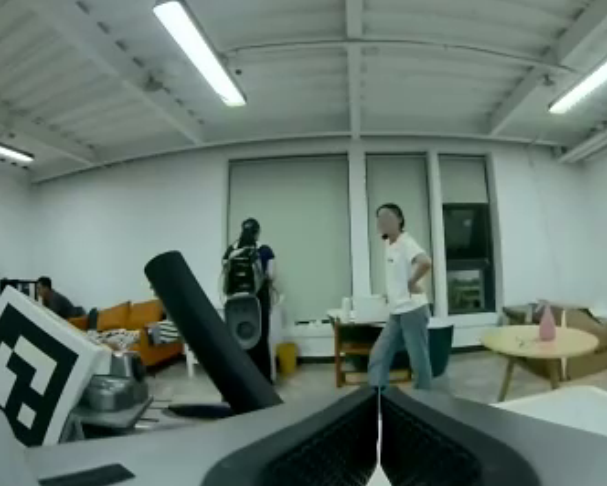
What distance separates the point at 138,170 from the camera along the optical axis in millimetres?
3705

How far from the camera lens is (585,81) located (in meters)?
1.258

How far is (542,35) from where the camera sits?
132.0 centimetres

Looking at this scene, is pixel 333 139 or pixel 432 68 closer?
pixel 432 68

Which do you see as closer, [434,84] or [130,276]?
[434,84]

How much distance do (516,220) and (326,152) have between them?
8.117 feet

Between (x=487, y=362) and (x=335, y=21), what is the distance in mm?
3393

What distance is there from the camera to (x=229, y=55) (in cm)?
208.2

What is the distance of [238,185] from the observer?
11.436ft

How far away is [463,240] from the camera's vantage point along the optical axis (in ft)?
9.866

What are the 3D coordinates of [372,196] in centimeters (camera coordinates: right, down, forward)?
(79.2, -55.9, 320.0)

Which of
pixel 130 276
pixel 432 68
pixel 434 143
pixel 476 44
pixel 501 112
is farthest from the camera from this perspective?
pixel 130 276

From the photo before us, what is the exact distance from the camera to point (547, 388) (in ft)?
4.909

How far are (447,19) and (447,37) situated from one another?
19.1 centimetres

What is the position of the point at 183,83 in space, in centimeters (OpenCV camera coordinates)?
(-118.9, -147.8, 247.7)

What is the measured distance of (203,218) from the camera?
11.244 ft

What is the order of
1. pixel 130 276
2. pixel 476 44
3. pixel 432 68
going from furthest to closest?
pixel 130 276
pixel 432 68
pixel 476 44

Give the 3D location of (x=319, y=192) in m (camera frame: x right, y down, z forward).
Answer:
(0.171, -0.593, 3.291)

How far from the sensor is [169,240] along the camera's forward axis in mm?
3478

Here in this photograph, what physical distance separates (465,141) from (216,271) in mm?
3400

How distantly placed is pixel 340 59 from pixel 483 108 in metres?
1.722

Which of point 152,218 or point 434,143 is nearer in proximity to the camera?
point 434,143

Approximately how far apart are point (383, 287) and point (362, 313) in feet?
3.390
